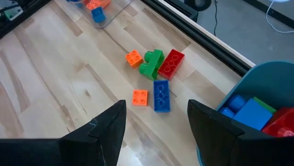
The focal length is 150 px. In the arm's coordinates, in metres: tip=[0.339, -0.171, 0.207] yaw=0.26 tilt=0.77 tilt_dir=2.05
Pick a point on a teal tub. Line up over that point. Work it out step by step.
Teal tub: at (266, 83)
Where the gripper would land: (172, 129)
Error right in the picture ≈ 0.153 m
Error up in the picture ≈ 0.063 m
Picture right, in the arm's axes = (cos(yaw), sin(yaw)) = (cos(0.26), sin(0.26)) = (0.966, 0.257)
Picture up, in the arm's axes = (-sin(yaw), cos(yaw)) = (-0.257, 0.966)
Move = error right · picture right + error up · picture up = 0.153 · (0.966, 0.257) + 0.063 · (-0.257, 0.966) = (0.132, 0.100) m
Goal = tip + move = (0.339, -0.171) + (0.132, 0.100) = (0.471, -0.071) m
Distance to move = √(0.132² + 0.100²) = 0.166 m
Already lined up (within 0.02 m)? 0.166 ≥ 0.02, so no
